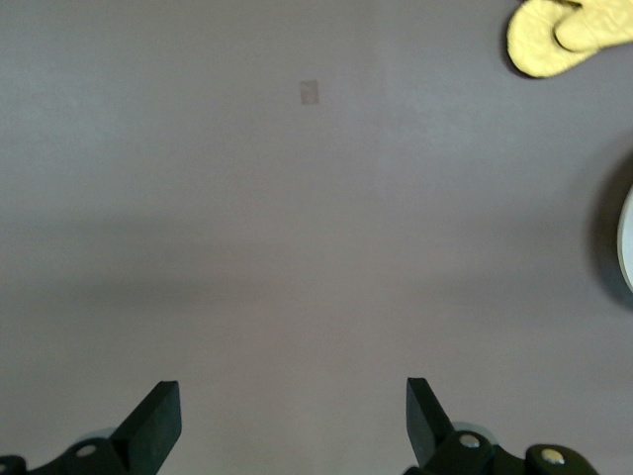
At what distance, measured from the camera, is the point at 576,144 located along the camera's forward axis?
0.541m

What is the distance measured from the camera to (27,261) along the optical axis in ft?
1.663

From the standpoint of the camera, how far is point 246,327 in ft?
1.814

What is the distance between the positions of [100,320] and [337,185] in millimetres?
380

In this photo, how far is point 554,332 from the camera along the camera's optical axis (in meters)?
0.601

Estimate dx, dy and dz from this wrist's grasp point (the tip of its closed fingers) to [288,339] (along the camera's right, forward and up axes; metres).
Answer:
(-0.036, 0.398, -0.082)

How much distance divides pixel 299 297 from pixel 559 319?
16.15 inches

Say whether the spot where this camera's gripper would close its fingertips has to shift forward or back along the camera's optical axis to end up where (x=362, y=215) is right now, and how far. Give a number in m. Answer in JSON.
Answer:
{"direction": "forward", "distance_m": 0.368}

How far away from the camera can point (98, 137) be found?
483mm

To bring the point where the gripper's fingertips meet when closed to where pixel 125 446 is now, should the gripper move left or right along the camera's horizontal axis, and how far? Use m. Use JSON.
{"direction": "left", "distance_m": 0.047}

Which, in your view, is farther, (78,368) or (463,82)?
(78,368)

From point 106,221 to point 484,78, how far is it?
0.539m

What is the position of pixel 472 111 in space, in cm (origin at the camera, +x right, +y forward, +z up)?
(20.7, 51.8, 17.7)

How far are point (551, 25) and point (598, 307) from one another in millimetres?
422

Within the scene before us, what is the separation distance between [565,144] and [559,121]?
0.114 ft

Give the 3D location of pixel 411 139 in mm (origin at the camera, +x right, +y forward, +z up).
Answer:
(125, 517, 139)

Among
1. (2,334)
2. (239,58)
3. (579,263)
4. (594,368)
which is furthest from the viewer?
(594,368)

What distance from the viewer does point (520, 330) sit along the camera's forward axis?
595 millimetres

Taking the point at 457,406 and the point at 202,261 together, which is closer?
the point at 202,261

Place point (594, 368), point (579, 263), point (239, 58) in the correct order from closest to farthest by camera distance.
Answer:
1. point (239, 58)
2. point (579, 263)
3. point (594, 368)

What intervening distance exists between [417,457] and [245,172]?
431 mm

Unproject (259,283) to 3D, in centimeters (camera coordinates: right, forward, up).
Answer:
(-8.4, 54.0, -5.9)

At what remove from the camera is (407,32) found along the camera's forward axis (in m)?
0.490

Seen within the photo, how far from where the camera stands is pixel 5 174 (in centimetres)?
48.2

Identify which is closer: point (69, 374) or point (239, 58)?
point (239, 58)

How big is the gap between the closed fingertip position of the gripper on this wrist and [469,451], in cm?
8.2

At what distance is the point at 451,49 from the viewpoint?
0.499m
